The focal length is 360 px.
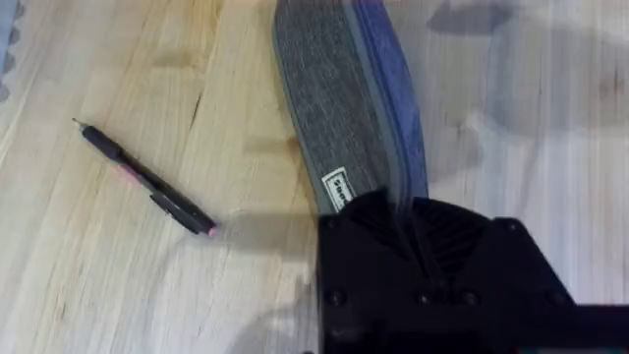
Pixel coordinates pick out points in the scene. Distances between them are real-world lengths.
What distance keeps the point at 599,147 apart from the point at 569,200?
0.052 meters

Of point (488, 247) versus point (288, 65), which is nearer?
point (488, 247)

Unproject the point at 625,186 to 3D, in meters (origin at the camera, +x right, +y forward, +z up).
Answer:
(0.243, 0.277, -0.004)

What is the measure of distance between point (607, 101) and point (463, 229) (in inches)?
9.86

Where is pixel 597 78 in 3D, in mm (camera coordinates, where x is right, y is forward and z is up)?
(237, 297, 85)

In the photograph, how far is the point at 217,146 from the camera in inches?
11.10

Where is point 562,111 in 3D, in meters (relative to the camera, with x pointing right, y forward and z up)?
(0.204, 0.291, 0.056)

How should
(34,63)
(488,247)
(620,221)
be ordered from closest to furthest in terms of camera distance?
1. (488,247)
2. (620,221)
3. (34,63)

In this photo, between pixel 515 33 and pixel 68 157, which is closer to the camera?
pixel 68 157

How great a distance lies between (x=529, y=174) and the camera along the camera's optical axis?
0.278 metres

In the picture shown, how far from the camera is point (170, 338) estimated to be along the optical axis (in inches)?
9.85

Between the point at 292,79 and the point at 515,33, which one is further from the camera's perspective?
the point at 515,33

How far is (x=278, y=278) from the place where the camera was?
0.851 feet

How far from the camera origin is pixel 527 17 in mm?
310

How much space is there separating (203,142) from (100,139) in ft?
0.253

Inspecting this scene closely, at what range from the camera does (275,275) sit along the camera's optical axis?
0.260m

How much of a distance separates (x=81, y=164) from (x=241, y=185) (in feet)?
0.414

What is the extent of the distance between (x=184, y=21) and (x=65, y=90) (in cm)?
11.3

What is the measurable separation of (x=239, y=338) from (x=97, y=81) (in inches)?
9.21

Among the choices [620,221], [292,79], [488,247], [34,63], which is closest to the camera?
[488,247]

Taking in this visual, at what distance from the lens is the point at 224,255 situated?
26.3cm

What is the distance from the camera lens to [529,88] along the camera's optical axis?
29.5cm

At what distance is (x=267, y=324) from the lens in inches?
9.94
